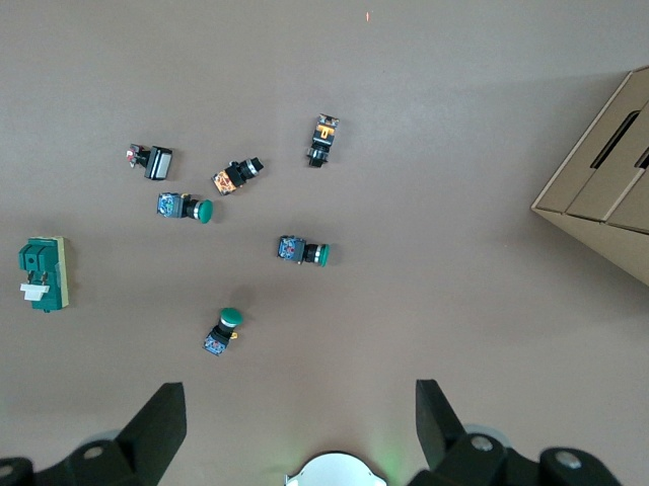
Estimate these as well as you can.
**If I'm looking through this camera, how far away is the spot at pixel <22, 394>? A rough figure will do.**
0.72 metres

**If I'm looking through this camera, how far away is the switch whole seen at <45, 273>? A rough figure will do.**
0.63 metres

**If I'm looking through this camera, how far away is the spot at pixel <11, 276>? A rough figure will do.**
0.67 metres

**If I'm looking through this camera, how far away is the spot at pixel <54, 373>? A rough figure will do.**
0.71 metres

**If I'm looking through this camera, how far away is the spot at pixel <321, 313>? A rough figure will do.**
0.67 metres

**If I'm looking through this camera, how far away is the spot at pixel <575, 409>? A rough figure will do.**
0.69 metres

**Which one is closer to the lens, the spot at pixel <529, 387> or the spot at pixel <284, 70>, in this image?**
The spot at pixel <284, 70>

